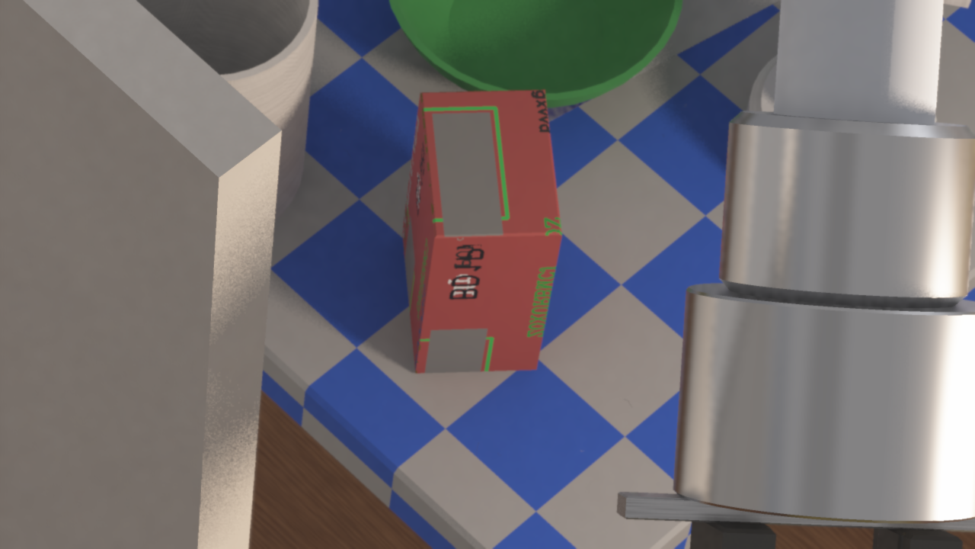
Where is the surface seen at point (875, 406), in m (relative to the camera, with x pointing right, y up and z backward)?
(0.097, -0.033, -1.001)

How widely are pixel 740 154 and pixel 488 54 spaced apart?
54.0cm

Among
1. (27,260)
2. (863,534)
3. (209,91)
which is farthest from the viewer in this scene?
(863,534)

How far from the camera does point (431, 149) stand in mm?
1422

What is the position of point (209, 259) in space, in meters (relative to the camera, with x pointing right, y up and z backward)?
(-0.067, 0.004, -0.952)

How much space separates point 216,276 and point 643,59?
58.3 cm

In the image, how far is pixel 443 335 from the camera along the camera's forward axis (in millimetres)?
1458

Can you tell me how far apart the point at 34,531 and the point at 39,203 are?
0.176 metres

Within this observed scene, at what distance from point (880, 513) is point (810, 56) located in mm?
118

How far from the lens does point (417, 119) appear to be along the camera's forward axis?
144.7cm

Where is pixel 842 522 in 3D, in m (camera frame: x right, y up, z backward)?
(0.093, -0.065, -1.039)

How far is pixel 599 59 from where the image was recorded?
1559mm

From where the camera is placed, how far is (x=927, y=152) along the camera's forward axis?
3.309ft

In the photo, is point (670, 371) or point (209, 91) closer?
point (209, 91)

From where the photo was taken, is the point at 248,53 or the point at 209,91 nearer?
the point at 209,91

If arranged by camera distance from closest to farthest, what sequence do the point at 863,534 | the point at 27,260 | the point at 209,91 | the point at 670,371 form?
the point at 209,91, the point at 27,260, the point at 670,371, the point at 863,534

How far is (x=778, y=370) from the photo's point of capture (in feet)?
3.293

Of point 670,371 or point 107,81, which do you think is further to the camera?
point 670,371

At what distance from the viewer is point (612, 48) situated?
1.559 metres

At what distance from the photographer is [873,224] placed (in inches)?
39.59

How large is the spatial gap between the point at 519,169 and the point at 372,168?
0.121m

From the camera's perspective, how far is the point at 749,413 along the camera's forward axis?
1008 mm

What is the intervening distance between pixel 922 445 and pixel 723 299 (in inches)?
2.46
